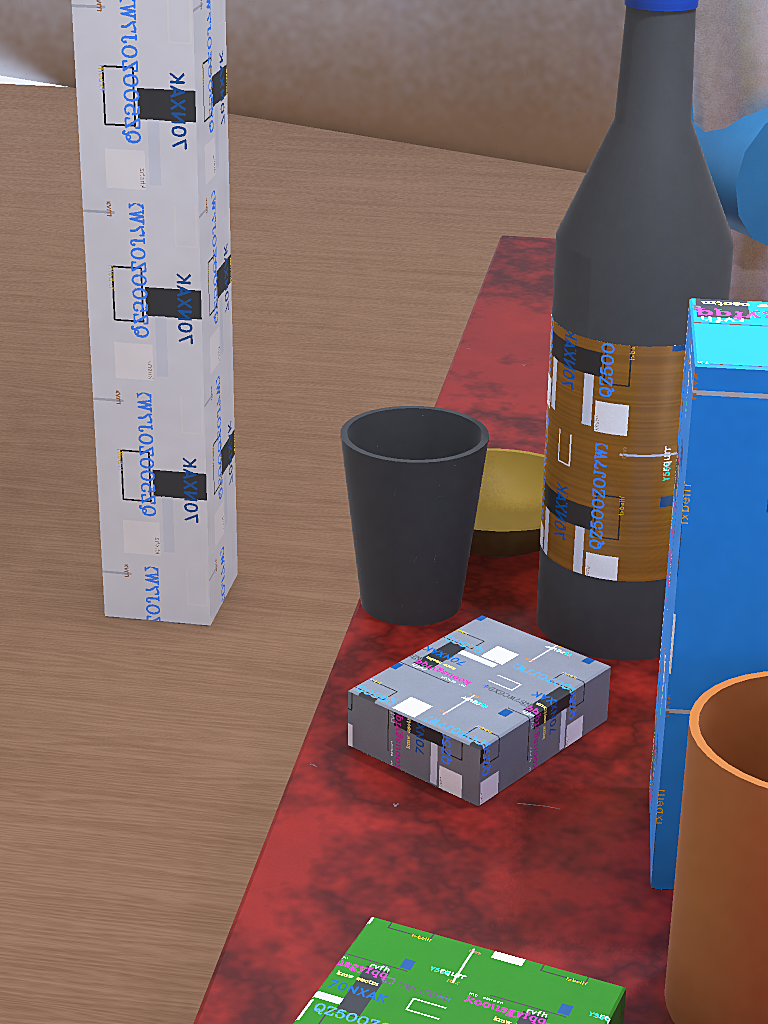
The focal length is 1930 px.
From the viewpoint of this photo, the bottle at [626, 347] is 81.0cm away.
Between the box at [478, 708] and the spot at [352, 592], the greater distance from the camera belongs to the spot at [352, 592].
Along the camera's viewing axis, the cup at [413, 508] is 86.6cm out.
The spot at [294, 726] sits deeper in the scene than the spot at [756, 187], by 116.4cm.
